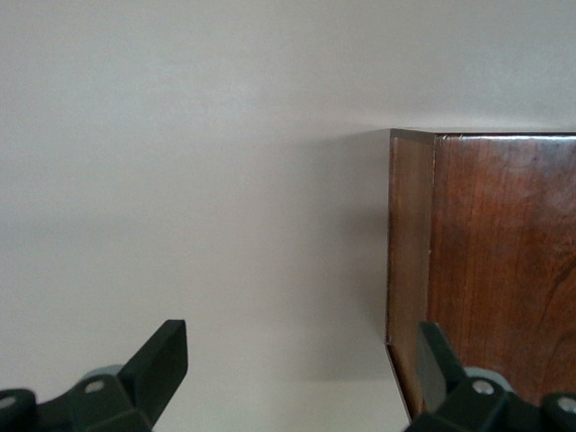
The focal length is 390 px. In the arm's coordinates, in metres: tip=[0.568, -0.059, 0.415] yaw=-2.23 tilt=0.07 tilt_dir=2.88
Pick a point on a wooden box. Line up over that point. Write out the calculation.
Wooden box: at (525, 251)
Going straight down, the gripper lands at: (311, 193)
Error right in the picture ≈ 0.211 m
Error up in the picture ≈ -0.032 m
Picture right, in the arm's axes = (cos(yaw), sin(yaw)) = (cos(-2.23), sin(-2.23)) = (-0.612, -0.790)
Picture up, in the arm's axes = (-sin(yaw), cos(yaw)) = (0.790, -0.612)
Move = error right · picture right + error up · picture up = 0.211 · (-0.612, -0.790) + (-0.032) · (0.790, -0.612) = (-0.154, -0.147) m
Goal = tip + move = (0.568, -0.059) + (-0.154, -0.147) = (0.414, -0.206) m
Length of the move = √((-0.154)² + (-0.147)²) = 0.213 m
Already lined up (within 0.02 m)? 0.213 ≥ 0.02, so no
